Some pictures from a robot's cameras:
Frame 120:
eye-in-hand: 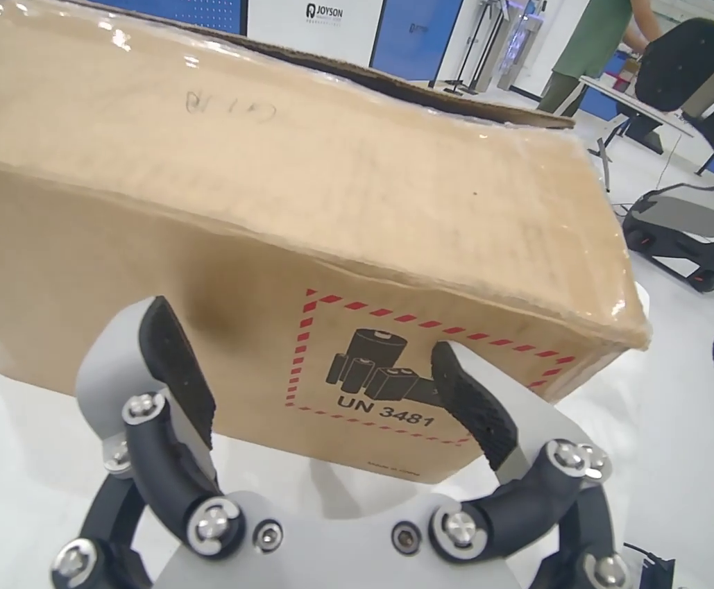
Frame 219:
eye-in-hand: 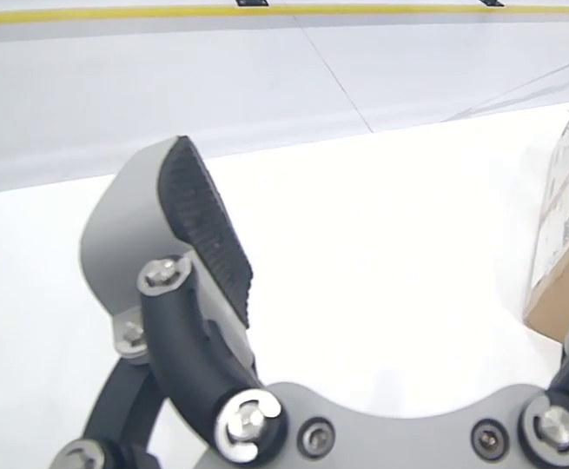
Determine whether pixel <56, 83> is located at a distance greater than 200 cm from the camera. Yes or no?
No
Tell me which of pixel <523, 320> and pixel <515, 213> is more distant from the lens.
pixel <515, 213>
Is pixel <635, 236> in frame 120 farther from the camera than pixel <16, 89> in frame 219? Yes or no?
Yes
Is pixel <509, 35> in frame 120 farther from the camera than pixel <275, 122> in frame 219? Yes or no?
Yes
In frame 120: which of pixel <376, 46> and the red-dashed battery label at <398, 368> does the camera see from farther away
pixel <376, 46>
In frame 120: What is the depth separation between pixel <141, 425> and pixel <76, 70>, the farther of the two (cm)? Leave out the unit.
4.6
